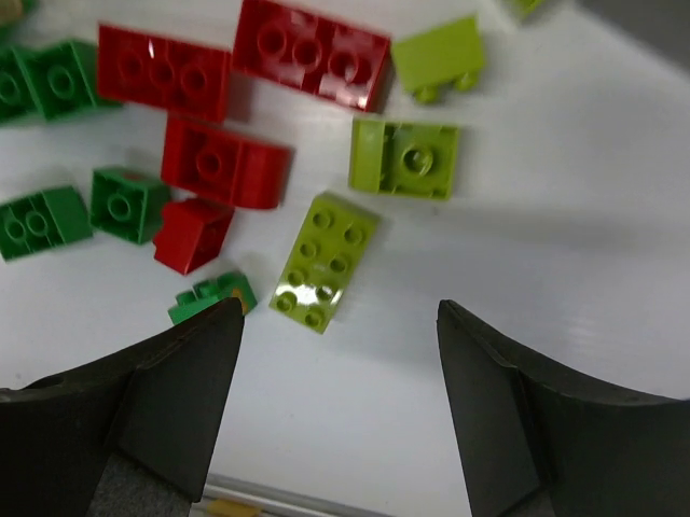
Question: What's the distance from my viewpoint to the surface at (91, 140) in cm? Use a full sentence.
Answer: The distance between the camera and the surface at (91, 140) comes out to 23.0 centimeters.

Question: What's the distance from my viewpoint to the surface at (423, 170) in cm? Use a full sentence.
Answer: The distance between the camera and the surface at (423, 170) comes out to 18.0 centimeters.

Question: What's the distance from my viewpoint to the surface at (413, 313) in cm? Use a full sentence.
Answer: The distance between the camera and the surface at (413, 313) comes out to 22.0 centimeters.

Question: What's the distance from my viewpoint to the surface at (171, 457) in cm? Use a full sentence.
Answer: The distance between the camera and the surface at (171, 457) comes out to 9.5 centimeters.

Question: What's the distance from my viewpoint to the surface at (346, 413) in cm? Use a full sentence.
Answer: The distance between the camera and the surface at (346, 413) comes out to 24.7 centimeters.

Question: What's the distance from my viewpoint to the surface at (425, 434) in cm? Use a full sentence.
Answer: The distance between the camera and the surface at (425, 434) comes out to 24.0 centimeters.

Question: What depth would a depth sensor at the camera report for the surface at (155, 459) in cm? Use a full sentence.
Answer: The camera sees the surface at (155, 459) at a depth of 8.8 centimeters.

Question: Between the surface at (171, 457) and the surface at (413, 313), what's the distance in cm? Use a full sentence.
Answer: The straight-line distance between the surface at (171, 457) and the surface at (413, 313) is 14.5 centimeters.

